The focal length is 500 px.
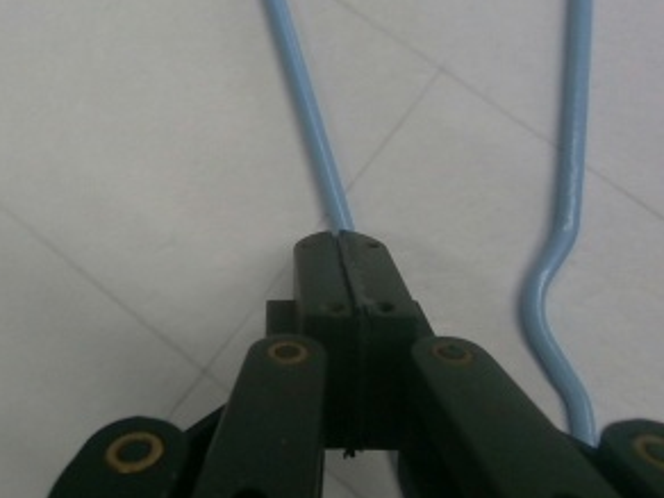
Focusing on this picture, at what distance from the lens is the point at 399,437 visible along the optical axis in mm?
75

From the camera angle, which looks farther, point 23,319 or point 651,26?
point 651,26

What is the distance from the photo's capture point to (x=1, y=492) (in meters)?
0.099

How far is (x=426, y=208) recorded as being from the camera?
0.384ft

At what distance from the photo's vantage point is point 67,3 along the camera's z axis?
119 mm

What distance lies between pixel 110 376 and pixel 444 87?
10.3cm

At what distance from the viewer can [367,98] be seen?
121 mm

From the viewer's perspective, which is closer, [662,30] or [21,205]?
[21,205]

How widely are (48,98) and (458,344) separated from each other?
0.109 m

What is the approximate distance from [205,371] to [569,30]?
12.1 centimetres

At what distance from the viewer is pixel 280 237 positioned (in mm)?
113

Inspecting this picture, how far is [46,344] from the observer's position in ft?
0.344

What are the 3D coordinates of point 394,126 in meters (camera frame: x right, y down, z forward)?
(0.015, -0.030, 0.120)

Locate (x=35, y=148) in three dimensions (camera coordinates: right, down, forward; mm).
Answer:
(-71, -24, 112)

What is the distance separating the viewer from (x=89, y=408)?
4.06 inches

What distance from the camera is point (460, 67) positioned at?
0.125 metres

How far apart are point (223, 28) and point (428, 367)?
99 millimetres

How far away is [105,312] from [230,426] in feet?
0.221

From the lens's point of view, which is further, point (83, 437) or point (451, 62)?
point (451, 62)

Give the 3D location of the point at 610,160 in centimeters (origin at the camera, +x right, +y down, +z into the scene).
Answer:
(6.6, -2.1, 12.3)
